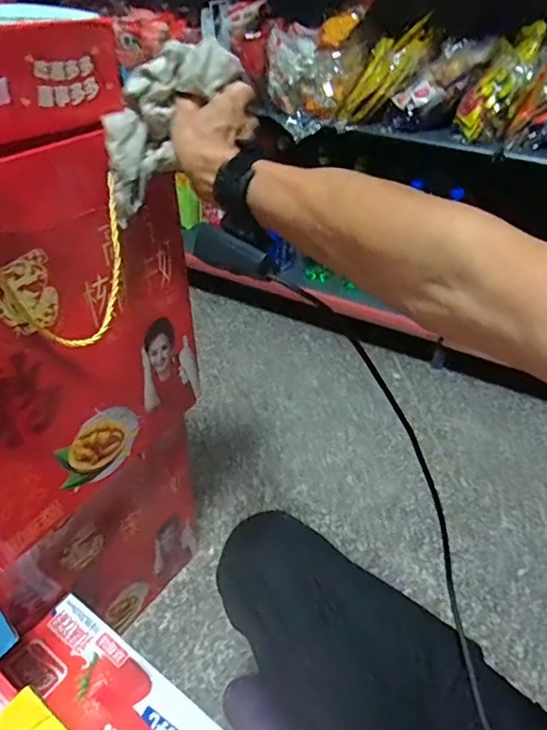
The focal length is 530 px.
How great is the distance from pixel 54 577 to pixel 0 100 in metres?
0.59

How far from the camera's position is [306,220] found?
35.3 cm

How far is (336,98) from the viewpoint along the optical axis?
1.24 metres

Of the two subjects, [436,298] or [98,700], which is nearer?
[436,298]

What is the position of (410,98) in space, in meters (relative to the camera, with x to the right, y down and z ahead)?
(0.307, -0.597, 1.185)

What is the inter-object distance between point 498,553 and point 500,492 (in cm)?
15.6

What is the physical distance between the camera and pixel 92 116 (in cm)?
49.9

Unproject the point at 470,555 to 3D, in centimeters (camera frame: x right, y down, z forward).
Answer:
(37.6, 36.4, 101.6)

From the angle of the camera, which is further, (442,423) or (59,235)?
(442,423)

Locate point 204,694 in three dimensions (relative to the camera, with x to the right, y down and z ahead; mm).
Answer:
(-106, 506, 816)

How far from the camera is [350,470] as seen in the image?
117.8 centimetres

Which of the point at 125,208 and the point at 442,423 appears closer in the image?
the point at 125,208

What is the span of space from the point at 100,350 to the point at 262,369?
89.2 centimetres

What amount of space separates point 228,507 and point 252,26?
110.4 centimetres

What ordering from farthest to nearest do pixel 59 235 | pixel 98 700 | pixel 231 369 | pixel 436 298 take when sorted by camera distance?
1. pixel 231 369
2. pixel 98 700
3. pixel 59 235
4. pixel 436 298

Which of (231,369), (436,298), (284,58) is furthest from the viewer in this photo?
(231,369)

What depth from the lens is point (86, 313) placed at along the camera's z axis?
52.4 cm

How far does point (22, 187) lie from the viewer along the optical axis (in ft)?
1.42

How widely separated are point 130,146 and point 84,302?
0.503 feet

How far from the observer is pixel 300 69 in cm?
120.9

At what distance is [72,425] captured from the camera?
565 millimetres

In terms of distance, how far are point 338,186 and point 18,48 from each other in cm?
28.9

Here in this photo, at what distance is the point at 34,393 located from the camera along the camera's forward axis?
50.7 centimetres
